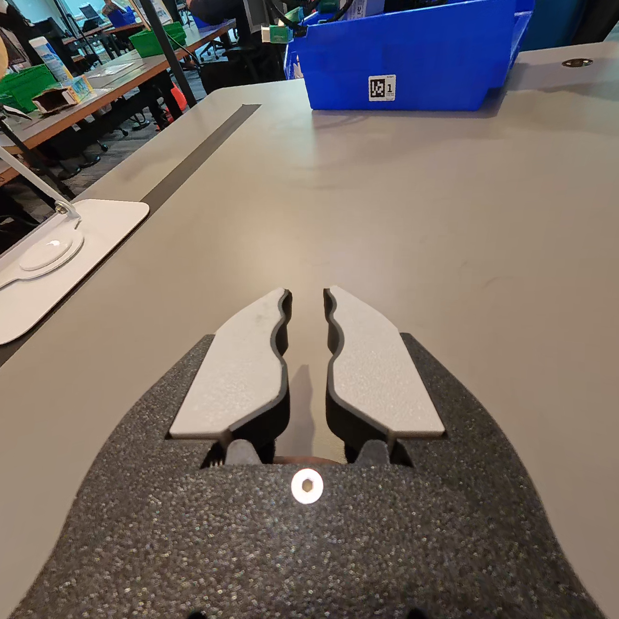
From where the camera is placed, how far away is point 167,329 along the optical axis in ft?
0.755

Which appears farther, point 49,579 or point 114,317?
point 114,317

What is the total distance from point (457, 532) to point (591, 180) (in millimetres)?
348

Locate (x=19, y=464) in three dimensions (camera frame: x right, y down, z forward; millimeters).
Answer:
(-203, 109, 182)

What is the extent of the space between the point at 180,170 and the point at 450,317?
443 mm

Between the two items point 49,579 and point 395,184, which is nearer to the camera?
point 49,579

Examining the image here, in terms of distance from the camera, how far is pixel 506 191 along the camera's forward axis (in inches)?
10.01

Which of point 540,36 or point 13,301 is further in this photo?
point 540,36

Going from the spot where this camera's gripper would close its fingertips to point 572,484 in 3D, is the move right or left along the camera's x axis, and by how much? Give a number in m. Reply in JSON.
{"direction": "right", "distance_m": 0.130}

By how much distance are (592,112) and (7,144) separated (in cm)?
189.3

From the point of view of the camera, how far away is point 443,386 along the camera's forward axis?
74 millimetres

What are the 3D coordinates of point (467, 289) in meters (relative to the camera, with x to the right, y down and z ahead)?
(0.121, -0.015, 0.199)

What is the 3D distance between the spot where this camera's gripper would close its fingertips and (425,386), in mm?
84

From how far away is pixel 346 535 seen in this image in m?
0.043

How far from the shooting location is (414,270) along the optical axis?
219 millimetres

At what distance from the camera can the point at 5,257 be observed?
340mm

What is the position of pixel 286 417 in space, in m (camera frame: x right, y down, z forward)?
(-0.007, 0.032, 0.078)

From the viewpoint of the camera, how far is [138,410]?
0.068 metres

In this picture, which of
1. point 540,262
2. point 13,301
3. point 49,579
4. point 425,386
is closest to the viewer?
point 49,579

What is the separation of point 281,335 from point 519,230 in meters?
0.241

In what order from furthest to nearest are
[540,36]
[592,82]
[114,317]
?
[540,36] → [592,82] → [114,317]

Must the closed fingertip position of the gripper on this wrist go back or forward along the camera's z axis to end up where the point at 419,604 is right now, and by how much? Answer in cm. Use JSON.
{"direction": "back", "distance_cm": 10.7}

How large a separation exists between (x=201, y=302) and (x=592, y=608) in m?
0.253

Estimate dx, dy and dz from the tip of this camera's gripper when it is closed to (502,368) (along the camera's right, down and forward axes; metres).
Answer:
(0.122, 0.047, 0.019)

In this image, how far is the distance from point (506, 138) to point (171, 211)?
0.421 meters

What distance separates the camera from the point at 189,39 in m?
1.849

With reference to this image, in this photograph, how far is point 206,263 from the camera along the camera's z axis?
0.271 m
